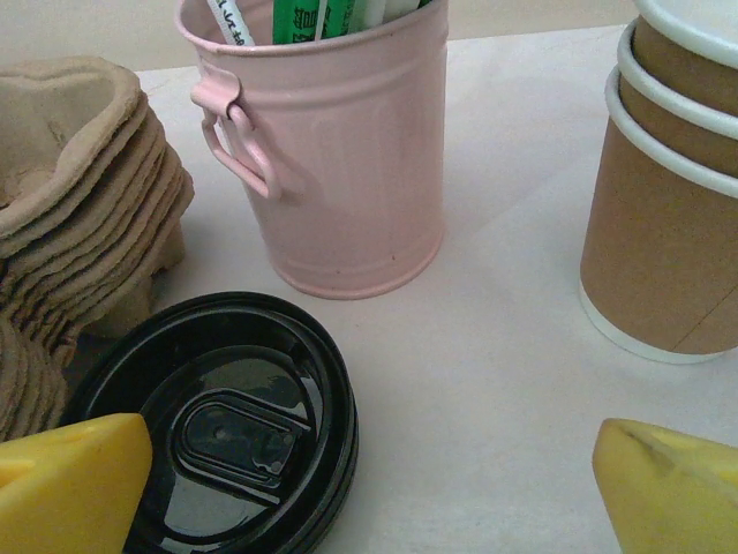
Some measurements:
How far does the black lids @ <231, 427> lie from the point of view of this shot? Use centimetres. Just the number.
14.9
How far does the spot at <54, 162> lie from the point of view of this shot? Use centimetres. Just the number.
20.6
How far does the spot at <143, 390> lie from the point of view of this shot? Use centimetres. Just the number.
15.4
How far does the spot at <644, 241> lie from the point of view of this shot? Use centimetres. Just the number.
14.0
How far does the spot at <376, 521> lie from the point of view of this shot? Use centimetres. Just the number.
14.9
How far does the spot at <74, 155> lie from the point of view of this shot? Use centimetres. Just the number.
14.8
